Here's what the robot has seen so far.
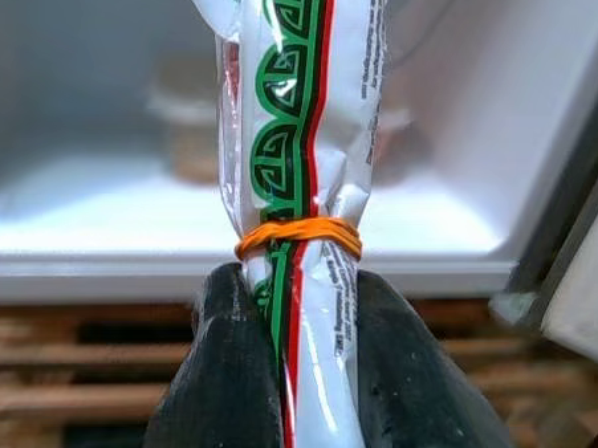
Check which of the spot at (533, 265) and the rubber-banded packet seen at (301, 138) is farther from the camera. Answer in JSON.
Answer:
{"value": "spot at (533, 265)"}
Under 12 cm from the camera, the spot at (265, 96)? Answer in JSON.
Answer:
{"value": true}
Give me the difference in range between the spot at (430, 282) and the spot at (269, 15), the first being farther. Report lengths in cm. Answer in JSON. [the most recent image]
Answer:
{"value_cm": 28.4}
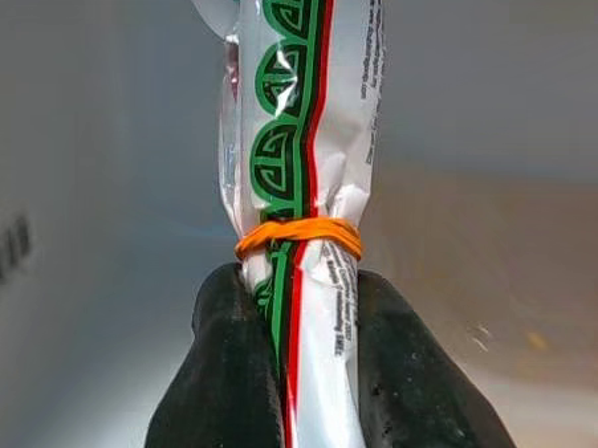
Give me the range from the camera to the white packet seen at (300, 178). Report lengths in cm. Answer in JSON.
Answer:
{"value_cm": 8.5}
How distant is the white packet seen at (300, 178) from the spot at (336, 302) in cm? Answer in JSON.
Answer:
{"value_cm": 2.2}
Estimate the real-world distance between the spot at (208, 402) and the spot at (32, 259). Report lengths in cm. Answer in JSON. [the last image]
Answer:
{"value_cm": 15.8}
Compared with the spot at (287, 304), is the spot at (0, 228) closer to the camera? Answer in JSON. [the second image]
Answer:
{"value": false}
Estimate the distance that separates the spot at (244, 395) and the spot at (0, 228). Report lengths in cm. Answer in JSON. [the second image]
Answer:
{"value_cm": 13.8}
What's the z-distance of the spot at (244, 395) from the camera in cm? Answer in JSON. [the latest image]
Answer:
{"value_cm": 6.1}
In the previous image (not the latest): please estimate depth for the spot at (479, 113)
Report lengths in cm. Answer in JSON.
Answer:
{"value_cm": 37.4}
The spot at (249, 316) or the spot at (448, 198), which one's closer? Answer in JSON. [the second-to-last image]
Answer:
{"value": "spot at (249, 316)"}
